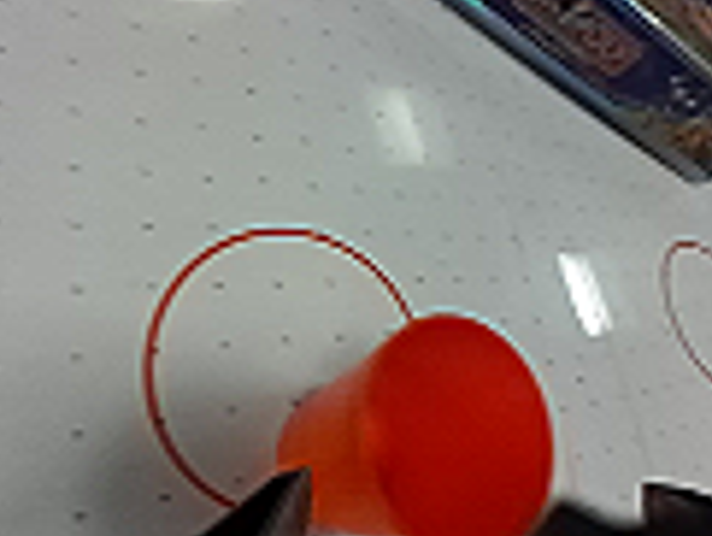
camera to point (203, 273) distance pls
[cm] 22.5 cm.
What's the z-distance of point (432, 268) from the camera in cm? 28.3 cm.
I want to know how far point (14, 209) is from point (203, 273). [cm] 6.9 cm.
How far from the camera would you say point (591, 61) is in cm? 38.4 cm.
